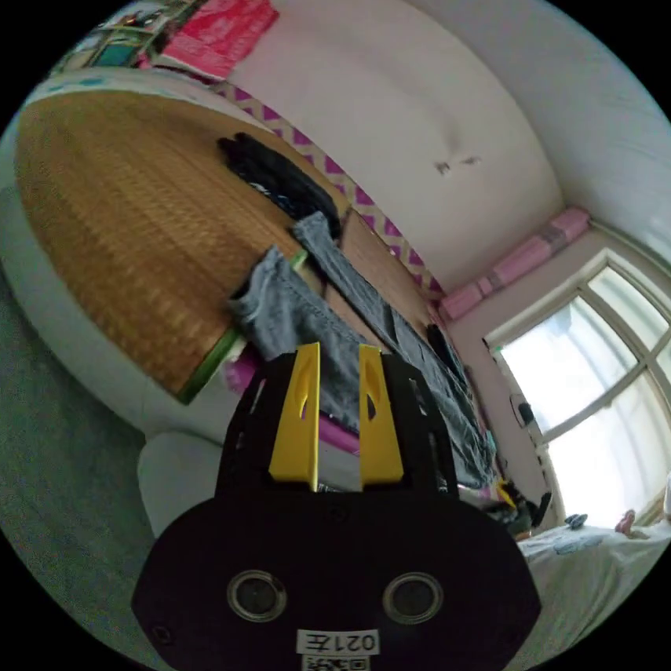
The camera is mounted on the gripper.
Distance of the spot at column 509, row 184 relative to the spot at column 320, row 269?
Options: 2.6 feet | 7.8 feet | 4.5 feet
7.8 feet
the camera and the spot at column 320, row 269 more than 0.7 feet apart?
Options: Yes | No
Yes
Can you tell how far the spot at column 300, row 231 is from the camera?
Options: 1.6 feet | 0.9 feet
1.6 feet
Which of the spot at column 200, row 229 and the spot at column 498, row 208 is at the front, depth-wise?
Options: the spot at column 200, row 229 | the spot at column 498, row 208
the spot at column 200, row 229
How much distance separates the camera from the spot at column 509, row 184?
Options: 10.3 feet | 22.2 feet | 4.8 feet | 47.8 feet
4.8 feet
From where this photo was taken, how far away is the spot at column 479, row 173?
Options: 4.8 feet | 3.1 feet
4.8 feet
